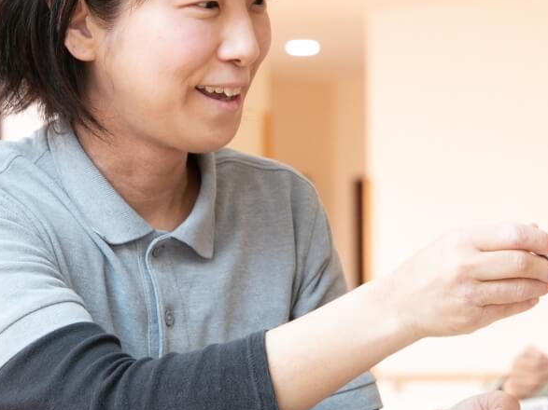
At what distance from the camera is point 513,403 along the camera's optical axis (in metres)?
1.46

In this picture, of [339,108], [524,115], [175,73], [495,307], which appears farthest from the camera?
[339,108]

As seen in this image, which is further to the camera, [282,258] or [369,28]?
[369,28]

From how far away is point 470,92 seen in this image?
33.4 ft

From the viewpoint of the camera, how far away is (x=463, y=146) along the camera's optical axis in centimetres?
1021

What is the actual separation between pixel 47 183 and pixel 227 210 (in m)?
0.21

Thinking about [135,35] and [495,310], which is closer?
[495,310]

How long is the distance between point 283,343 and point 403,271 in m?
0.12

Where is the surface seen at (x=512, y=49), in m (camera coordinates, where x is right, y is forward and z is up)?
(1.46, 10.01, 0.95)

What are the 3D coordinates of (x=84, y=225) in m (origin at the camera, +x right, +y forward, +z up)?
(-0.19, 1.67, -0.02)

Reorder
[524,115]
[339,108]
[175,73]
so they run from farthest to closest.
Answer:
[339,108] → [524,115] → [175,73]

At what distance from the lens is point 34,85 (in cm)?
174

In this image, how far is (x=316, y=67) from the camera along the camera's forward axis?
12.8m

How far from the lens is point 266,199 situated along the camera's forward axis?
1.83 metres

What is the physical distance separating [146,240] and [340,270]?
28 cm

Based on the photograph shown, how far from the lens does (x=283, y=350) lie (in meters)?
1.34

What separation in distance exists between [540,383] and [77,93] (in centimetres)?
228

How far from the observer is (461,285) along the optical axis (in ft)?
4.22

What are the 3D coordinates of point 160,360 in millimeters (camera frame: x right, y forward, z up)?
(-93, 1377, -127)

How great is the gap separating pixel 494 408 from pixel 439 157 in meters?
8.92

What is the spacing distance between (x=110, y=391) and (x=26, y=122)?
621 cm

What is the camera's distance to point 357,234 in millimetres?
13389

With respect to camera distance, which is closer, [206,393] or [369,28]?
[206,393]
